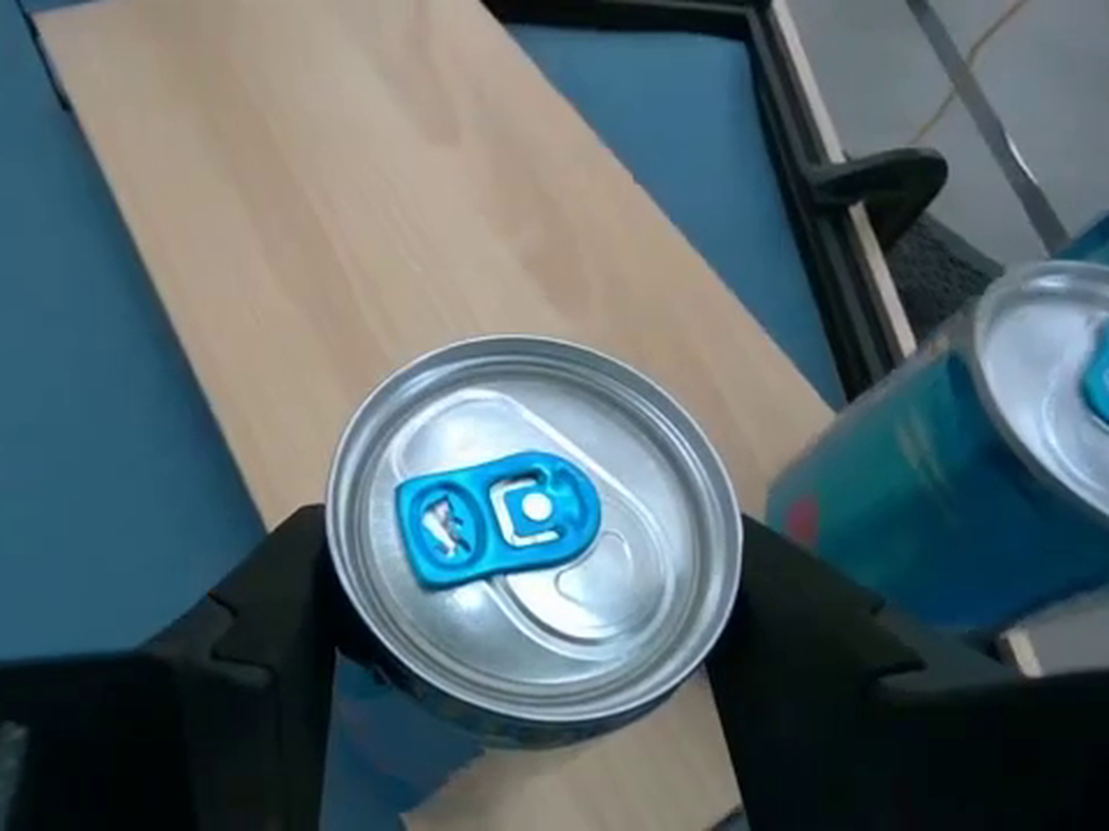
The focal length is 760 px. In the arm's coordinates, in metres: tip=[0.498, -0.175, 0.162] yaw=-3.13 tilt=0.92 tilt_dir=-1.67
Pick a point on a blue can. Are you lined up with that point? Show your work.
Blue can: at (532, 566)
Spot straight below the gripper: (529, 543)
Offset right in the picture ≈ -0.002 m
Offset up in the picture ≈ -0.008 m
Picture right, in the arm's axes = (cos(yaw), sin(yaw)) = (cos(-3.13), sin(-3.13)) = (-1.000, -0.012)
Picture up, in the arm's axes = (-sin(yaw), cos(yaw)) = (0.012, -1.000)
Move = offset right × picture right + offset up × picture up = -0.002 × (-1.000, -0.012) + (-0.008) × (0.012, -1.000) = (0.002, 0.008) m
Target = tip + move = (0.498, -0.175) + (0.002, 0.008) = (0.500, -0.167) m
Length of the move = √(0.002² + 0.008²) = 0.008 m
Lined up (within 0.02 m)? 0.008 < 0.02, so yes
